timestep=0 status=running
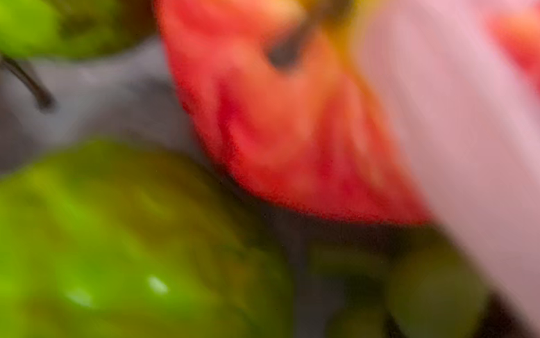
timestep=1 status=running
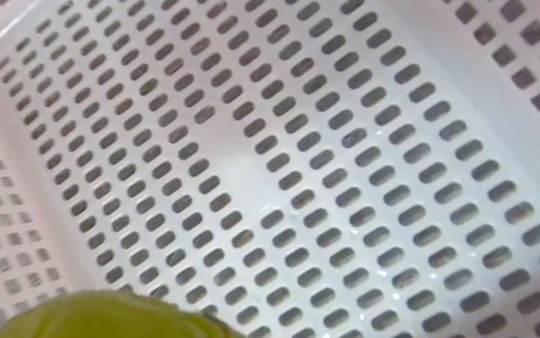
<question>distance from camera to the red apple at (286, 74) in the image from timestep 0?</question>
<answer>7.0 cm</answer>
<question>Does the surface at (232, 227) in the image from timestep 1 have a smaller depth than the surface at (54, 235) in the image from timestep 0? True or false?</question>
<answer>False</answer>
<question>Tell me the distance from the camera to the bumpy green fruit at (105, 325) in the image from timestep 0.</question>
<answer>6.7 cm</answer>
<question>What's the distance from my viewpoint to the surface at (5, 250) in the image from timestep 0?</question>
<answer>6.6 cm</answer>
